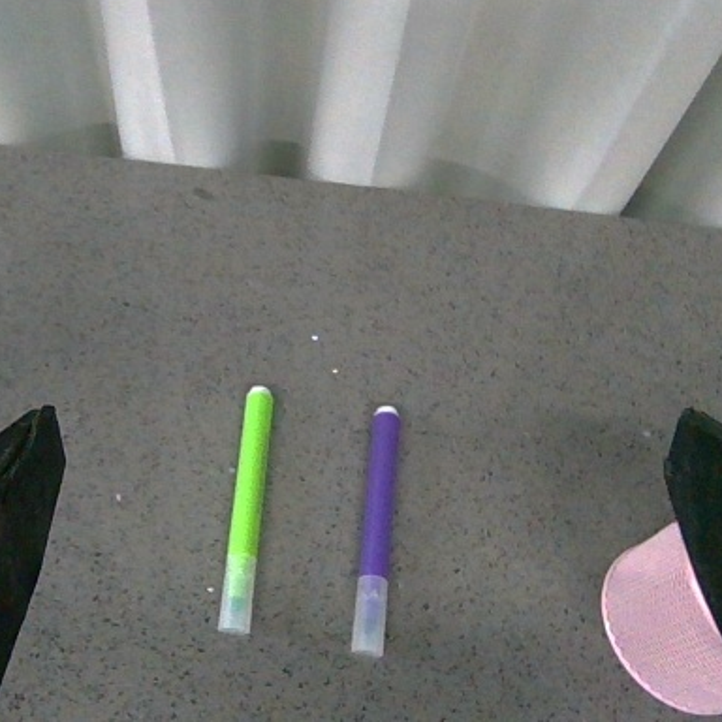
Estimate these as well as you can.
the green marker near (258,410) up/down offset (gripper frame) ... 20.9 cm down
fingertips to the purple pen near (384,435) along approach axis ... 24.7 cm
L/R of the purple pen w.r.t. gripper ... right
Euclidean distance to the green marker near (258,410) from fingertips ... 33.2 cm
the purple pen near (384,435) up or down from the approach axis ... down
